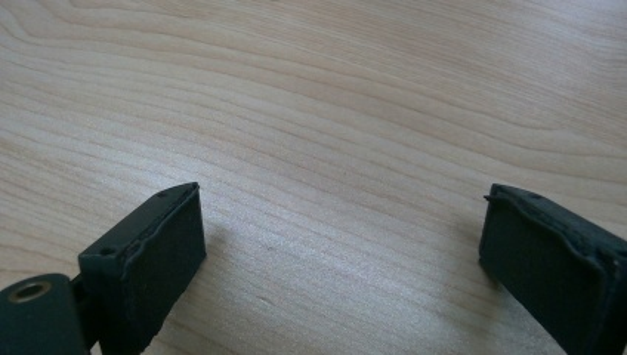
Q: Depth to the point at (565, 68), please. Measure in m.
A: 0.135 metres
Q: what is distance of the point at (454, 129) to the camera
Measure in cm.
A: 12.2 centimetres
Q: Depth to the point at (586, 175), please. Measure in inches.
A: 4.4 inches
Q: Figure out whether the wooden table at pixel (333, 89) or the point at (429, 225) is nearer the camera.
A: the point at (429, 225)
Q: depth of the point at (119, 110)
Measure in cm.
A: 12.7 centimetres
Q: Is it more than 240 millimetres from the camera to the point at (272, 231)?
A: nope
